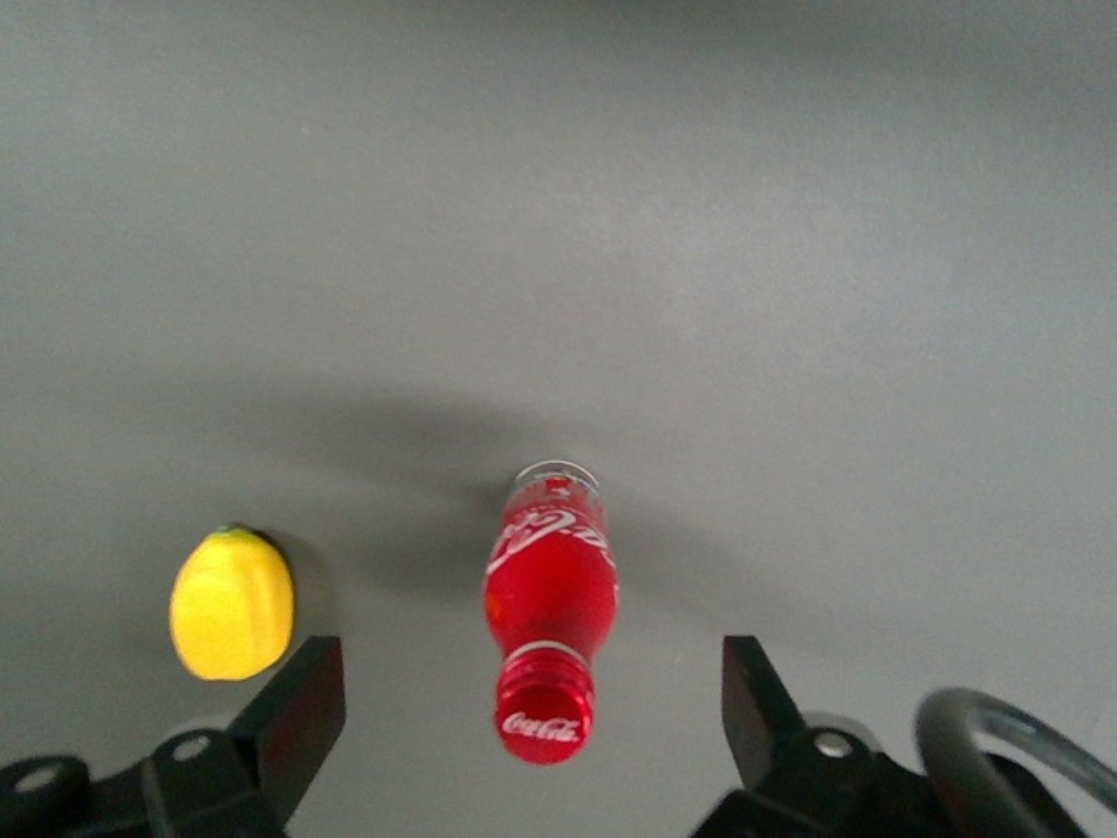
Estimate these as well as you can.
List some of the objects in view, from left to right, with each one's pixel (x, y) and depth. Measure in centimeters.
yellow lemon: [232, 601]; 31.8 cm
red coca-cola bottle: [550, 590]; 21.7 cm

